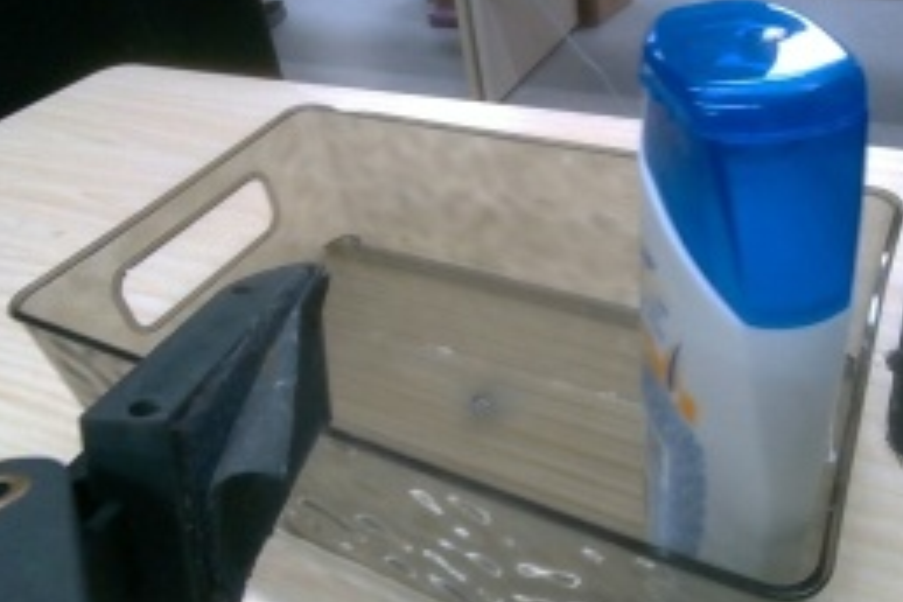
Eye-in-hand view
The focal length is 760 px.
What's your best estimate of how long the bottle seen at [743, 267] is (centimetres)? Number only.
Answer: 11.5
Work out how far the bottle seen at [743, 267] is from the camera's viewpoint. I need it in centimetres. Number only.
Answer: 12.3
